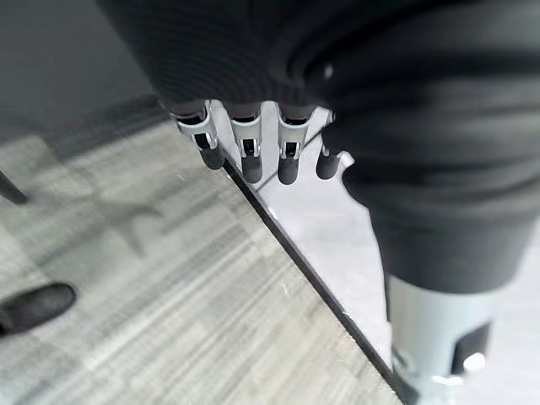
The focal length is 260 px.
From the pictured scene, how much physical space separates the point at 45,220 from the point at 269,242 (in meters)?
0.467

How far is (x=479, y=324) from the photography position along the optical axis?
79 millimetres

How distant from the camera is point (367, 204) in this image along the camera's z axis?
7.6cm

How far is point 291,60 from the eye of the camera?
0.064 metres

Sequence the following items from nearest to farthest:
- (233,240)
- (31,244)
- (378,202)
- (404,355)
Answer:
(378,202), (404,355), (31,244), (233,240)

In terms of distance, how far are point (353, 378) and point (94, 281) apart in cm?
69.4

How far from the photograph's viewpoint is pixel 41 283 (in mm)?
476

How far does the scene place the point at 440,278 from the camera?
73 millimetres

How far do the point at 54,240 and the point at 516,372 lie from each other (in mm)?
875

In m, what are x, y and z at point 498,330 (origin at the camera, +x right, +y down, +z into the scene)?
(0.381, 0.192, 0.453)

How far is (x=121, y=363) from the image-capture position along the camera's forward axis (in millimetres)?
505

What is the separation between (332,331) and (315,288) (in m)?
0.128

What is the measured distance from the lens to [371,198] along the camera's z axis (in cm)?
7.3

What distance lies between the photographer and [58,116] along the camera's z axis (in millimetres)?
308

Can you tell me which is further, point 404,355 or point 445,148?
point 404,355

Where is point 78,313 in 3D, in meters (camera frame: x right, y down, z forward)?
(-0.365, 0.177, 0.492)

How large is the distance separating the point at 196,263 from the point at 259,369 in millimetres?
292

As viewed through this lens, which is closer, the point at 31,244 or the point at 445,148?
the point at 445,148

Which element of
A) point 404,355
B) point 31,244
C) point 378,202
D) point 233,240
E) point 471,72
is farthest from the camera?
point 233,240

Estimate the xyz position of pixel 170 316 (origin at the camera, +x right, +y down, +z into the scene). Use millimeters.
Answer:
(-222, 207, 557)

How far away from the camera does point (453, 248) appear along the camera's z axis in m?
0.067

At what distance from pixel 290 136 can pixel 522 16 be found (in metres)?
0.116

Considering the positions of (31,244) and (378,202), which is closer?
(378,202)
